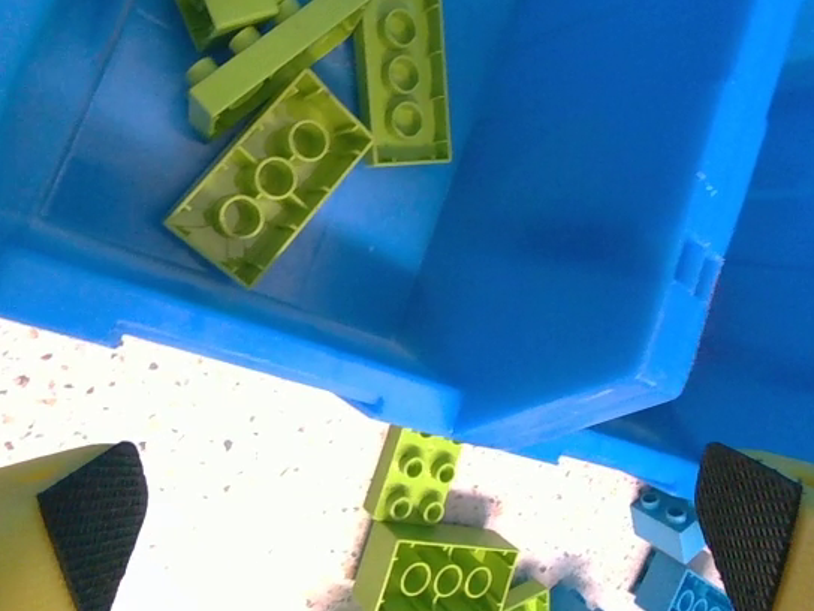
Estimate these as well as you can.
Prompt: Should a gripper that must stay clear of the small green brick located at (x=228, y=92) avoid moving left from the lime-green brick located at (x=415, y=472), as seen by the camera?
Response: Yes.

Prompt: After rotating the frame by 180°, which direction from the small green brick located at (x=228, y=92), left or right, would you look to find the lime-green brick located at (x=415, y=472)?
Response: Left.

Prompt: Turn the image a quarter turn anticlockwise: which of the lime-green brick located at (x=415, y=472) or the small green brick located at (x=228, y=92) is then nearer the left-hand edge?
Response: The small green brick.

